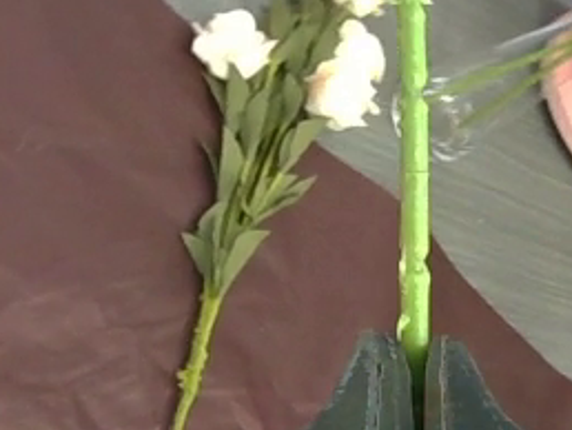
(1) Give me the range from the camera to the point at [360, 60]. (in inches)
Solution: 22.3
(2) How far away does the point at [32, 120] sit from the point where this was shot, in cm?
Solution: 47.0
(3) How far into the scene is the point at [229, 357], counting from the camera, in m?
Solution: 0.491
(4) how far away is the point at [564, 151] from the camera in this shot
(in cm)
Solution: 74.9
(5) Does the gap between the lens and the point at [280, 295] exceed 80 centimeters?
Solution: no
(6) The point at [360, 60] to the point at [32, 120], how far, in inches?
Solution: 8.1
